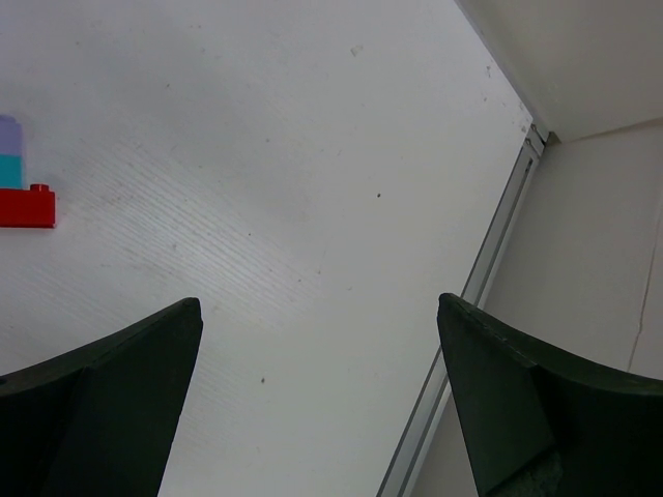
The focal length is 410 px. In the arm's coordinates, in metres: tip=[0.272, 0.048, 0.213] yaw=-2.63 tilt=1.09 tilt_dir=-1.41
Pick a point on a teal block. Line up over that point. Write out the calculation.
Teal block: pixel (10, 163)
Spot straight below the gripper: (184, 301)
Gap right in the picture ≈ -0.107 m
Gap up in the picture ≈ 0.079 m
Picture right, in the arm's axes = (cos(yaw), sin(yaw)) = (cos(-2.63), sin(-2.63)) = (-0.872, -0.490)
Picture up, in the arm's axes = (-sin(yaw), cos(yaw)) = (0.490, -0.872)
Move = gap right × picture right + gap up × picture up = -0.107 × (-0.872, -0.490) + 0.079 × (0.490, -0.872) = (0.132, -0.016) m
New position = tip + move = (0.272, 0.048) + (0.132, -0.016) = (0.404, 0.032) m
Distance to move = √(0.132² + (-0.016)²) = 0.133 m
Already lined up (within 0.02 m)? 0.133 ≥ 0.02, so no
